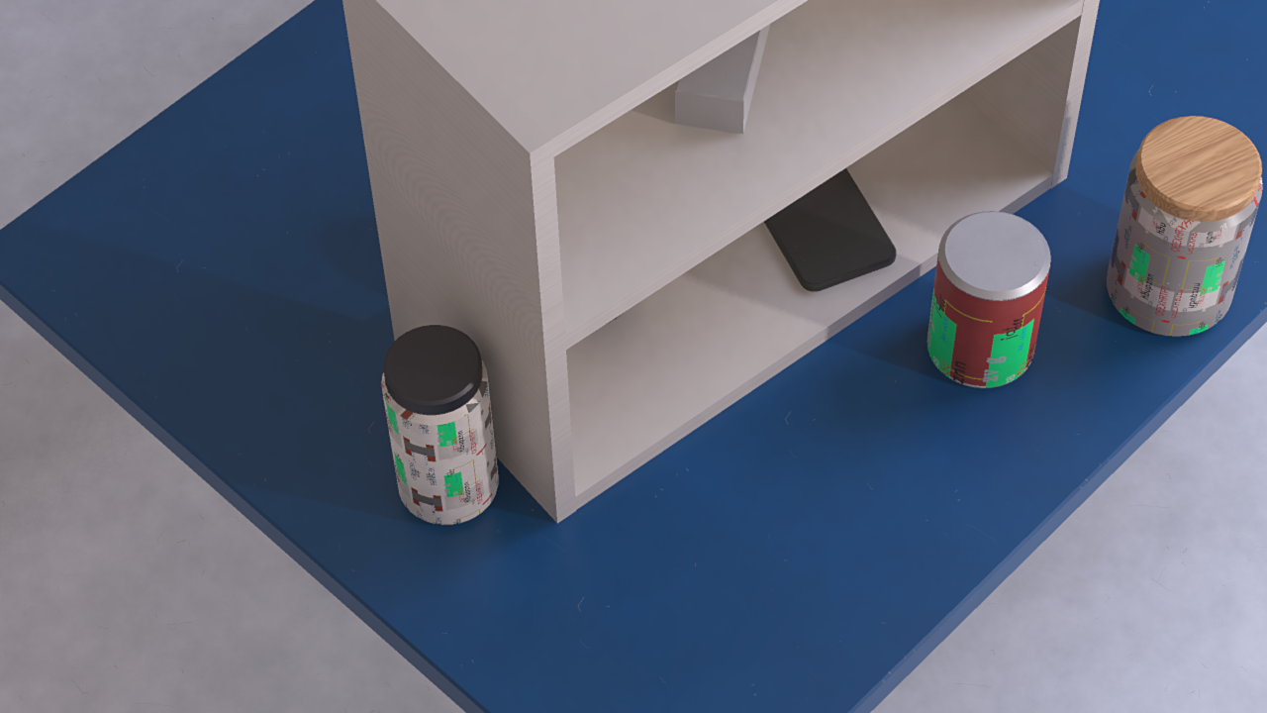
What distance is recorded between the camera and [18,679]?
2.44 metres

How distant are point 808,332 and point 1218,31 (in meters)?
0.43

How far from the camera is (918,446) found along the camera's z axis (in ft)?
5.96

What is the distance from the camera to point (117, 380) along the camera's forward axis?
1.86 metres

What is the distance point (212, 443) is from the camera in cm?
182.6

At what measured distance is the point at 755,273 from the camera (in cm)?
188.1

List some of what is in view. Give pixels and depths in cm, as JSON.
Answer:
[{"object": "jar", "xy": [1184, 226], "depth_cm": 176.2}]

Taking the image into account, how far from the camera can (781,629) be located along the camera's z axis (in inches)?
68.33

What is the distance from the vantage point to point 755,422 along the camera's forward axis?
5.999 feet

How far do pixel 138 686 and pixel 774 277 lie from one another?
2.808ft

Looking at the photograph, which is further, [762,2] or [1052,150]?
[1052,150]

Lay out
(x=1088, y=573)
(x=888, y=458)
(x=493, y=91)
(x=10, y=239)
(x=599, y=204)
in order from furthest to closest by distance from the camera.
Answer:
(x=1088, y=573) > (x=10, y=239) > (x=888, y=458) > (x=599, y=204) > (x=493, y=91)

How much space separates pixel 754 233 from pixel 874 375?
0.457 feet

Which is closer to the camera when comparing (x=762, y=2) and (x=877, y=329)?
(x=762, y=2)

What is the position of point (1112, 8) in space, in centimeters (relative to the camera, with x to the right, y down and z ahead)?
(36.4, -26.5, 204.1)

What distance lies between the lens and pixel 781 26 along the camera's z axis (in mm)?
1767

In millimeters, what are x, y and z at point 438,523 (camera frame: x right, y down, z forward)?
(-129, 111, 1778)

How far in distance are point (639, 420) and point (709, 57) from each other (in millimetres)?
360
